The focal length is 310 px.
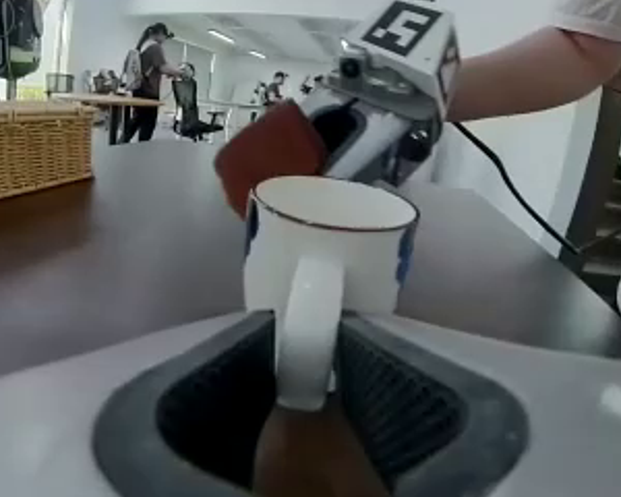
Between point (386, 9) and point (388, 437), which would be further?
point (386, 9)

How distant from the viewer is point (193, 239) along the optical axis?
0.278 meters

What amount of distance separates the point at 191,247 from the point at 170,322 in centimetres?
9.6

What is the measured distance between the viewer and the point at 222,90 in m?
5.976

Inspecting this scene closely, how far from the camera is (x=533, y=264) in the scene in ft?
1.044

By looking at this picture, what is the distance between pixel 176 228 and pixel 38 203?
0.164 m

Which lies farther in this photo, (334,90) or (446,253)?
(446,253)

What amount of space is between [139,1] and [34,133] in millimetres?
7075

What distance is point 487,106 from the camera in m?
0.289

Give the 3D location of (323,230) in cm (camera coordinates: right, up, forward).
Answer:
(0.5, 0.6, 11.8)

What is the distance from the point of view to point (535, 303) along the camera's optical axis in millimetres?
247

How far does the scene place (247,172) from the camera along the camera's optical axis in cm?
18.5

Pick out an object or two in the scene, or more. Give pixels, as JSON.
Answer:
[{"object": "mug", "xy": [332, 226]}]

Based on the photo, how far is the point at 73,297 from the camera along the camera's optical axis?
0.176m

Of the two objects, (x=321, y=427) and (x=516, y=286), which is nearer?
(x=321, y=427)

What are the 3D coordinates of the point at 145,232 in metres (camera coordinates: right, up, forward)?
(-0.151, 0.009, 0.271)

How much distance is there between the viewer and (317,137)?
0.667 feet

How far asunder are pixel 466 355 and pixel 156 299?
7.13 inches
